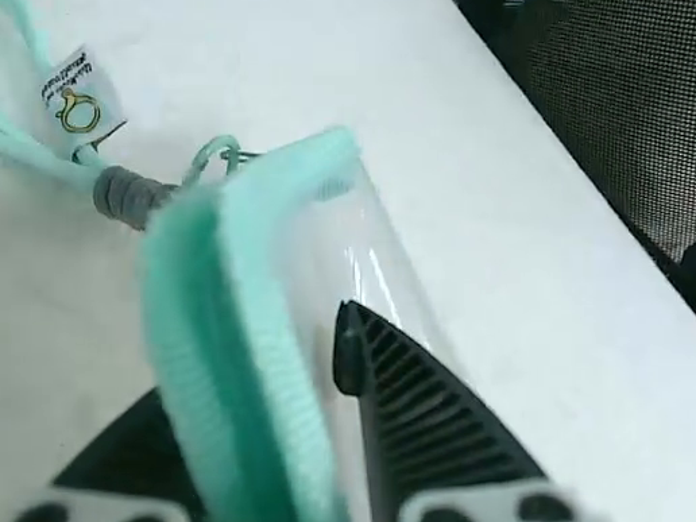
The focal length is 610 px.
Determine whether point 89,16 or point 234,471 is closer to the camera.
Point 234,471
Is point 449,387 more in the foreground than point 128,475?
No
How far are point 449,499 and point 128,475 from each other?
4.4 centimetres
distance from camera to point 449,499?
8.0 centimetres
